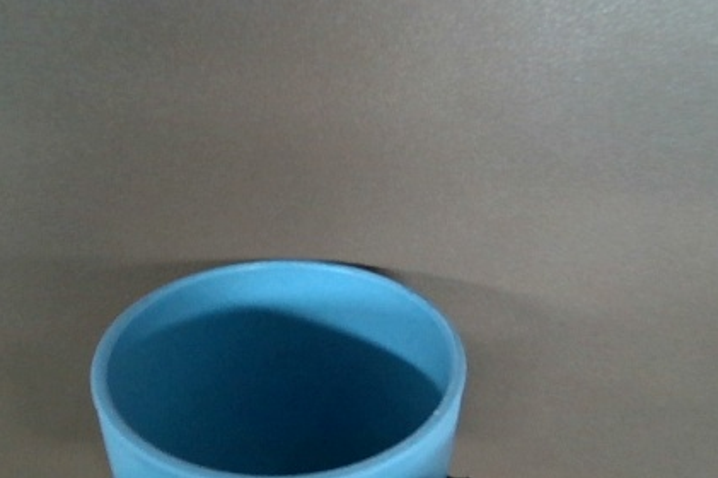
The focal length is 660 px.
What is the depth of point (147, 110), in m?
0.155
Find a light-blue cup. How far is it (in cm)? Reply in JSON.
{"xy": [277, 396], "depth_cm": 18.1}
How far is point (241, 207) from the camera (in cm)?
16.4
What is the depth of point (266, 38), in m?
0.147
